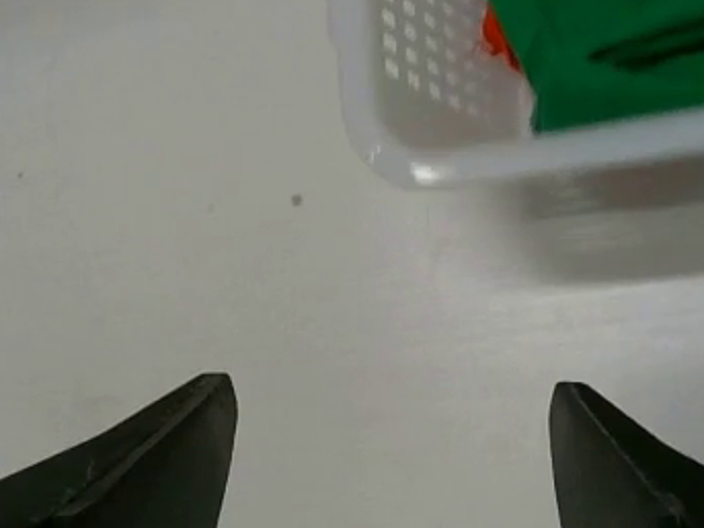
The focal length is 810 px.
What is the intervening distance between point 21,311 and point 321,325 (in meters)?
0.212

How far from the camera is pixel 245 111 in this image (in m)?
0.459

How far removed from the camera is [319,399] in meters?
0.403

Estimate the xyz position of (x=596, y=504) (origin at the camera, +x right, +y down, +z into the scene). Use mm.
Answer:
(35, 34, 109)

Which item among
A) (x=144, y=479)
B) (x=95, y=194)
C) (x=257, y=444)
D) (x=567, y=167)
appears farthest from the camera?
(x=95, y=194)

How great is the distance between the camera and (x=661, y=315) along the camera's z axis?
1.096ft

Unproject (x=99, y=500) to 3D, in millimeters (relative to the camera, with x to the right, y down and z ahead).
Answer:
(-29, 27, 92)

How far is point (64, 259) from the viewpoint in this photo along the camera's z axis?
0.502m

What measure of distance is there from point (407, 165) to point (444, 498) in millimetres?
164

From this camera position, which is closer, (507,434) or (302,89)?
(507,434)

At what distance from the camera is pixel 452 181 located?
0.915 feet

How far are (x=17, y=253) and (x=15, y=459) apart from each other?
0.127m

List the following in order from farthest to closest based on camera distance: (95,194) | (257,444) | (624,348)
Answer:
(95,194)
(257,444)
(624,348)

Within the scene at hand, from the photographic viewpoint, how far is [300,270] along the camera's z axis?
1.387ft

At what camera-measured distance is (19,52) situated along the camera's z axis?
55.4 centimetres

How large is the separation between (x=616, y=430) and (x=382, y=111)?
0.654 feet

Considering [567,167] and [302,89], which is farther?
[302,89]

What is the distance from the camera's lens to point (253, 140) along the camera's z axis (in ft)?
1.486

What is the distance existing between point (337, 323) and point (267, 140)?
11.2 cm

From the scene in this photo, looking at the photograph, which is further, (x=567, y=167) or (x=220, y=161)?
(x=220, y=161)

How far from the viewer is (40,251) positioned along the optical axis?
0.513 meters

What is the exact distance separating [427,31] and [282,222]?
14.1cm

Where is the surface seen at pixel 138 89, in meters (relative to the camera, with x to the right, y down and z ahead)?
(-0.126, -0.103, 0.499)
